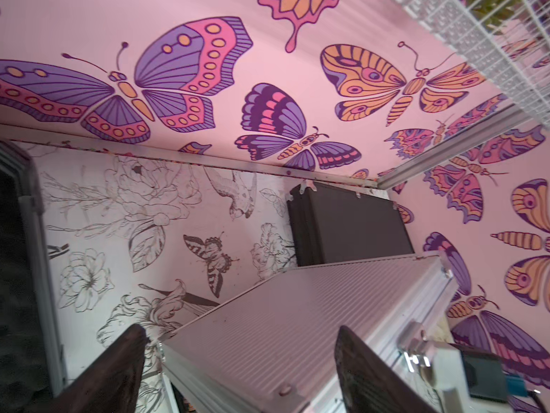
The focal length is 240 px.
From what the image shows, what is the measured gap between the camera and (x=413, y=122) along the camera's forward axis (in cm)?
54.1

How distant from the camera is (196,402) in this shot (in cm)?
15.5

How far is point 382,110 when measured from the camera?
1.546 ft

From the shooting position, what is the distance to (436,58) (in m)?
0.39

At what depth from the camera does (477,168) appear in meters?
0.63

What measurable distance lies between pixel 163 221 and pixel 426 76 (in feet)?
1.53

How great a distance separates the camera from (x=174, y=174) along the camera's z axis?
35.8 cm

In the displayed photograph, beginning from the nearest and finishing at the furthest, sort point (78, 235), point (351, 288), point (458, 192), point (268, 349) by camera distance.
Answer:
point (268, 349) < point (351, 288) < point (78, 235) < point (458, 192)

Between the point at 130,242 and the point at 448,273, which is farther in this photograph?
the point at 130,242

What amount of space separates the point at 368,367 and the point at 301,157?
1.588 ft

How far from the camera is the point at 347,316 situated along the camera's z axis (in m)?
0.16

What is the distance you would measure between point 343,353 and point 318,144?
1.508ft

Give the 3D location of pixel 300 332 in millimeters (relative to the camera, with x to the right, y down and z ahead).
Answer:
(16, 77, 161)

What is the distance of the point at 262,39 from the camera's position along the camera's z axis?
0.28m

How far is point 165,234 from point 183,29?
234mm

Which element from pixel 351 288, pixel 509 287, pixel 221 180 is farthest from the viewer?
pixel 509 287

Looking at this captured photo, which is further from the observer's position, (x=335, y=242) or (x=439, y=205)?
(x=439, y=205)

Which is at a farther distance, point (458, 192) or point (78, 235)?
point (458, 192)

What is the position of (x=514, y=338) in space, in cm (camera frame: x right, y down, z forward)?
(49.9, 26.0, 58.5)

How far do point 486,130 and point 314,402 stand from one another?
0.70m

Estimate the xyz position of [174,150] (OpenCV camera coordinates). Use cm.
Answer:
(-17.5, -9.0, 38.8)

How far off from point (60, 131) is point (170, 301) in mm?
267

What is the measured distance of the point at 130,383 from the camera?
7.7 cm
